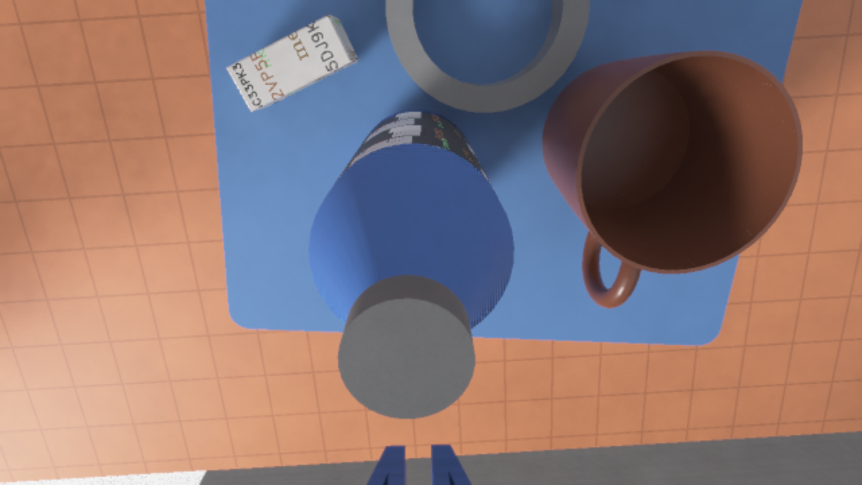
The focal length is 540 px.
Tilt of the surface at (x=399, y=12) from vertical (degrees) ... 90
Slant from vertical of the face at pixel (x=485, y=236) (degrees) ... 26
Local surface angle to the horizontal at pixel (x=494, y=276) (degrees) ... 64
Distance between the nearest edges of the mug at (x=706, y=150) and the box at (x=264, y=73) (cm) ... 10.9
